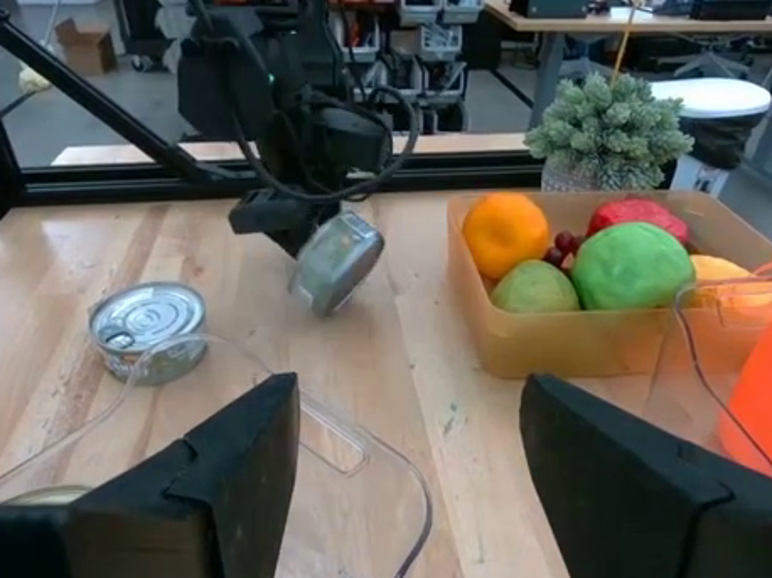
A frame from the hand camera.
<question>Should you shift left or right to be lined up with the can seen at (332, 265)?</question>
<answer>Left, that's it.</answer>
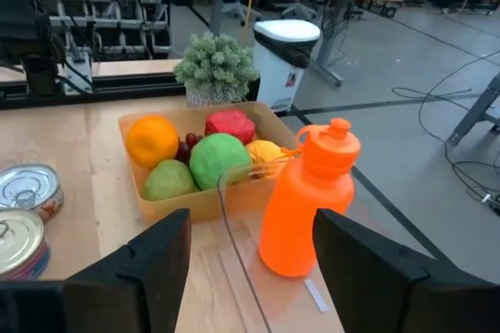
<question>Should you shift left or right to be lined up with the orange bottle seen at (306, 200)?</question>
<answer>Right, that's it.</answer>
